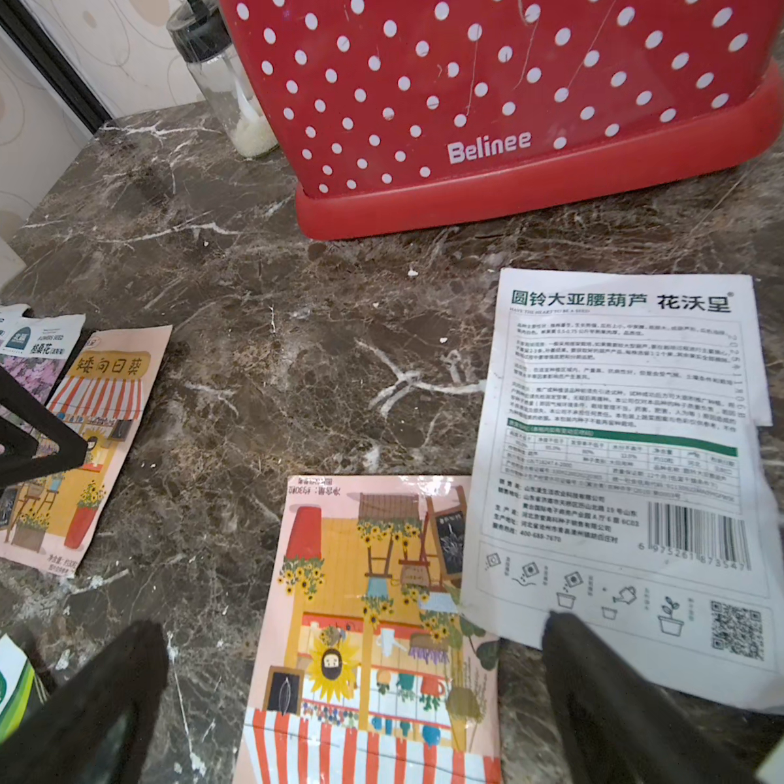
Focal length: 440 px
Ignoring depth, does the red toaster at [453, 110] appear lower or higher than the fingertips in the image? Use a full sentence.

The red toaster at [453, 110] is higher in the image.

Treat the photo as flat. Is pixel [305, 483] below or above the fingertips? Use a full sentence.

Pixel [305, 483] appears above the fingertips in the photo.

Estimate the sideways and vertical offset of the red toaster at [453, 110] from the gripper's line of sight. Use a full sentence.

Aligning the claw with the red toaster in the gripper frame takes 5.0cm right and 10.7cm up.

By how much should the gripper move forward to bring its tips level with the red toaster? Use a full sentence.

For the fingertips to be even with the red toaster, the arm must advance 19.9cm.

